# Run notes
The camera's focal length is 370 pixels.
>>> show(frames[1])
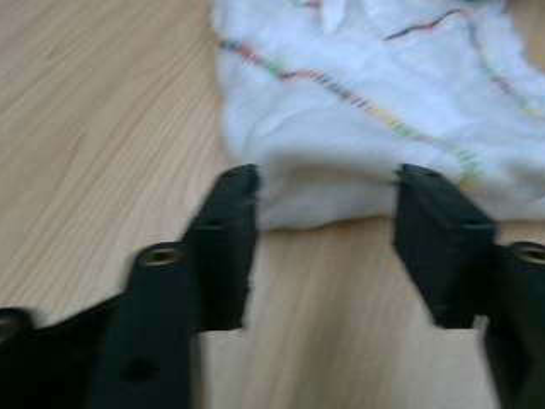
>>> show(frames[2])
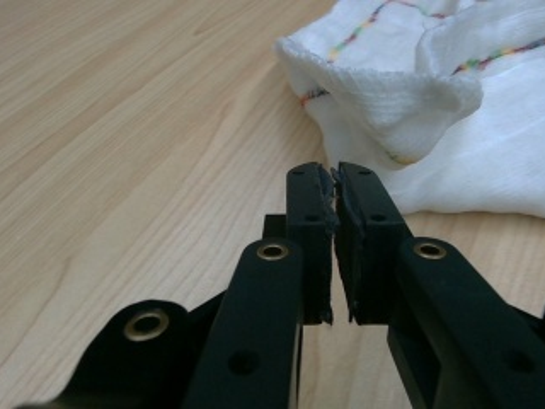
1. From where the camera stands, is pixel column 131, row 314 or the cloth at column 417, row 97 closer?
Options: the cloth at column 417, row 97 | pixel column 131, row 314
pixel column 131, row 314
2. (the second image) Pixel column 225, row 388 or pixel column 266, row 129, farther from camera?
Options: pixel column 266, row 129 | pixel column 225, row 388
pixel column 266, row 129
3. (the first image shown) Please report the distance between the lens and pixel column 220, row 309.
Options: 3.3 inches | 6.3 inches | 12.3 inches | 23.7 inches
3.3 inches
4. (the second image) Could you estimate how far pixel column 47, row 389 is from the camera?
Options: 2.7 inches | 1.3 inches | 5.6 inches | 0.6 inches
5.6 inches
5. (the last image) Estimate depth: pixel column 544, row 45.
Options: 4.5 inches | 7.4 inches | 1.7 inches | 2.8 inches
7.4 inches
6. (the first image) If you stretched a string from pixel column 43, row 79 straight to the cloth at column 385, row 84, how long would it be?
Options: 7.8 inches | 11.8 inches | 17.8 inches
7.8 inches
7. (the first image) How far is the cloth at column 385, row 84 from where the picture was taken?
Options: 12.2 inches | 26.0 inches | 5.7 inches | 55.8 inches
5.7 inches
